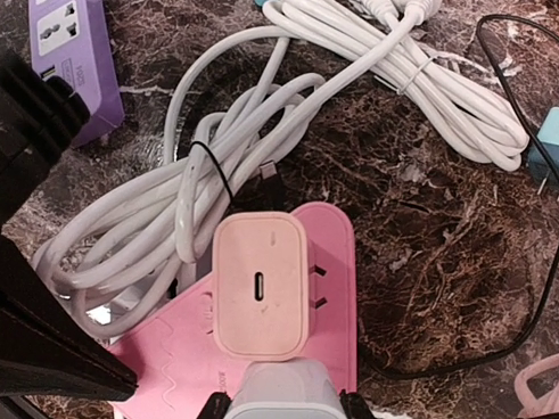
### Can you tell how far the spot at pixel (134, 26) is from the camera?
about 0.250 metres

### Straight-line distance, the spot at pixel (7, 371) to the spot at pixel (6, 386)?
about 0.011 metres

### Depth estimate for the spot at pixel (7, 371), please.
about 0.118 metres

### depth of the spot at pixel (6, 386)
about 0.121 metres

### At what distance from the camera does the spot at pixel (517, 314) appear?
about 0.192 metres

### The spot at pixel (518, 188) — depth?
about 0.204 metres

